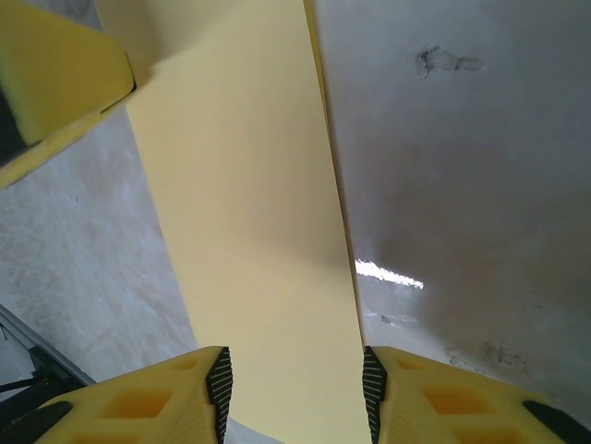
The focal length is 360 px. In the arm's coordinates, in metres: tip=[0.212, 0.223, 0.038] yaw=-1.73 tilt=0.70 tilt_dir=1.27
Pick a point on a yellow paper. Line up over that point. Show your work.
Yellow paper: at (226, 115)
Going straight down, the gripper lands at: (357, 312)
Offset right in the image ≈ -0.055 m
Offset up in the image ≈ 0.058 m
Image right, in the arm's axes = (cos(yaw), sin(yaw)) = (cos(-1.73), sin(-1.73)) = (-0.159, -0.987)
Image up, in the arm's axes = (-sin(yaw), cos(yaw)) = (0.987, -0.159)
Move = offset right × image right + offset up × image up = -0.055 × (-0.159, -0.987) + 0.058 × (0.987, -0.159) = (0.066, 0.045) m
Target = tip + move = (0.212, 0.223) + (0.066, 0.045) = (0.278, 0.268) m
Length of the move = √(0.066² + 0.045²) = 0.080 m
Lined up before the move (within 0.02 m)? 0.080 ≥ 0.02, so no
